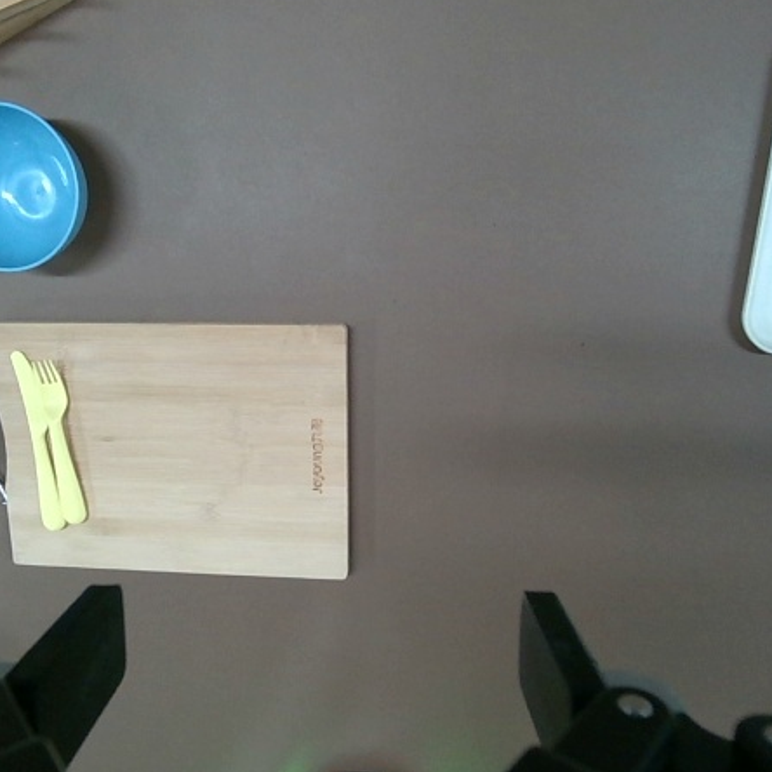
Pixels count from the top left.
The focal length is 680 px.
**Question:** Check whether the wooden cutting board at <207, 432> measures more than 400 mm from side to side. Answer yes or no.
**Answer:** No

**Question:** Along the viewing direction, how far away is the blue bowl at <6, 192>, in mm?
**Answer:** Approximately 581 mm.

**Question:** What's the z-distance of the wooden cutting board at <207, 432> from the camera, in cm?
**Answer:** 61 cm from the camera.

